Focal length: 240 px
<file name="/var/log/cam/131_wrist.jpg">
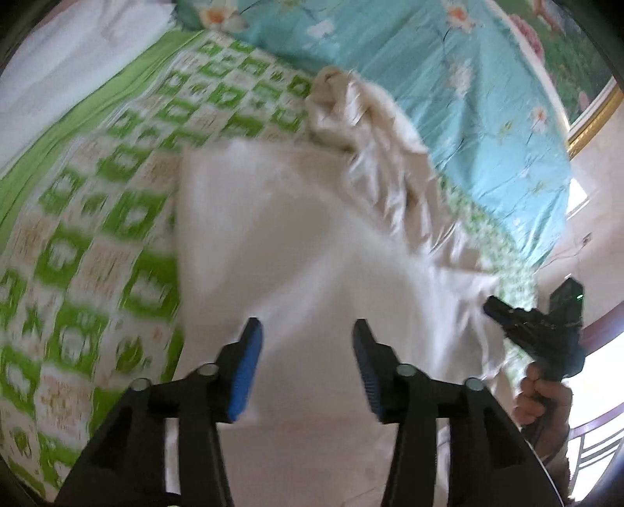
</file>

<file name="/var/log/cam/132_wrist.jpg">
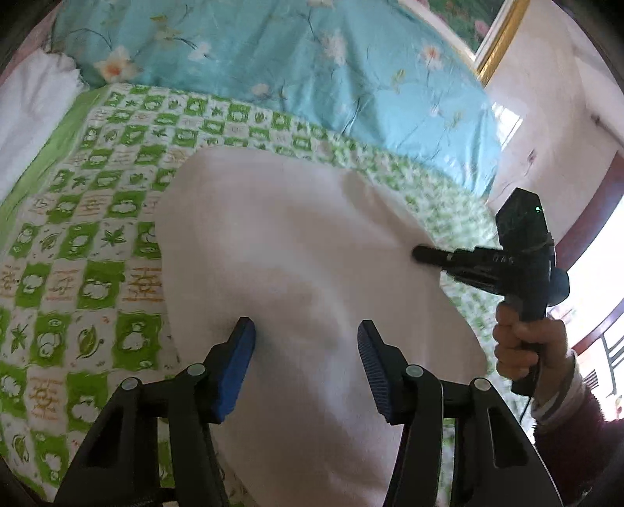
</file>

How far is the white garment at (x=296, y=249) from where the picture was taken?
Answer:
179 millimetres
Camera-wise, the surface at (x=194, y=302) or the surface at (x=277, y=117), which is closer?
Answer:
The surface at (x=194, y=302)
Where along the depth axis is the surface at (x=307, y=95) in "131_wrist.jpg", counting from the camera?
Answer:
311 millimetres
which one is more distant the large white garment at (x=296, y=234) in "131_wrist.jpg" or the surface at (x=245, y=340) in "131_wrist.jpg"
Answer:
The large white garment at (x=296, y=234) in "131_wrist.jpg"
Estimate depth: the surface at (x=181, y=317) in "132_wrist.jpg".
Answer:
131 millimetres
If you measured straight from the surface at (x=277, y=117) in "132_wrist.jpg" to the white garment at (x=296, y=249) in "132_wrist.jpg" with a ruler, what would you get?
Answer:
355 millimetres
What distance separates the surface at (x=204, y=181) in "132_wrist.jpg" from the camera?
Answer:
174 millimetres
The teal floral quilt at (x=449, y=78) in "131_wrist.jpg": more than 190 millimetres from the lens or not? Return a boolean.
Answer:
True
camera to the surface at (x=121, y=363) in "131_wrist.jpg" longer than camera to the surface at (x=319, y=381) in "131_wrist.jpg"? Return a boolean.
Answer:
False
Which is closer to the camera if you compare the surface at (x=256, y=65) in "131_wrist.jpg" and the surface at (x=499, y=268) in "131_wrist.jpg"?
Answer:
The surface at (x=256, y=65) in "131_wrist.jpg"
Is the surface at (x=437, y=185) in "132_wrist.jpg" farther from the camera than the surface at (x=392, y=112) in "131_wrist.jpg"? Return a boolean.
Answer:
True
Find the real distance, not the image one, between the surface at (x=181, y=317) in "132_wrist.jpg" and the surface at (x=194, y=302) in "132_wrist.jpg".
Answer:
13 millimetres
